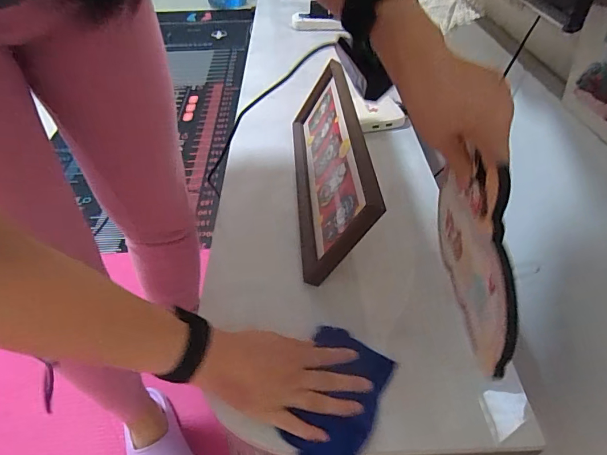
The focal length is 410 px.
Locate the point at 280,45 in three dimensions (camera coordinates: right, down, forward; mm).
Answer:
(-69, -541, 1248)

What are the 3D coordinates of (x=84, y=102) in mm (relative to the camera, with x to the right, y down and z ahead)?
(-267, -152, 510)

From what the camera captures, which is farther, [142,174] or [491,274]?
[142,174]

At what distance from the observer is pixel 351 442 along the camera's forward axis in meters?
0.38

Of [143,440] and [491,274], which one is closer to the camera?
[491,274]

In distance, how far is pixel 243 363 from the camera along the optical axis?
15.81 inches

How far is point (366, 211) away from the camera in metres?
0.47

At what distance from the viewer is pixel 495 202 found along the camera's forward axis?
0.995 ft

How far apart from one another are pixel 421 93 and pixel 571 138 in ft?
1.11

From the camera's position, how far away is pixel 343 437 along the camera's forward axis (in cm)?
38.7

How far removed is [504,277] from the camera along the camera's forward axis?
0.956 feet

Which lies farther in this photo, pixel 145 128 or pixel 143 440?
pixel 143 440

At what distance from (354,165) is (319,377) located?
0.885 feet

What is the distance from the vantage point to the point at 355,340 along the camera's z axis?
0.47m

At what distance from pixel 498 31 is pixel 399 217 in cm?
35.5

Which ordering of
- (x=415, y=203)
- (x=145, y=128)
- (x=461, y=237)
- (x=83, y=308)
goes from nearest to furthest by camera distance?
(x=83, y=308), (x=461, y=237), (x=145, y=128), (x=415, y=203)

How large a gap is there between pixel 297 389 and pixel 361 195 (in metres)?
0.24

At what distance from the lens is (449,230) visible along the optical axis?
0.44 meters

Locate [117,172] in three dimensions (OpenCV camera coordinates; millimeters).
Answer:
(-245, -72, 547)

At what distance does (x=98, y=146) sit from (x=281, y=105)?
38.1 centimetres

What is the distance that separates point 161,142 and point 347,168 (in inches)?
10.15

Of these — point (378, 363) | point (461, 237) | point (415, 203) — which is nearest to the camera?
point (461, 237)

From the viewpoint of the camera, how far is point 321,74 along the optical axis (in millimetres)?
779
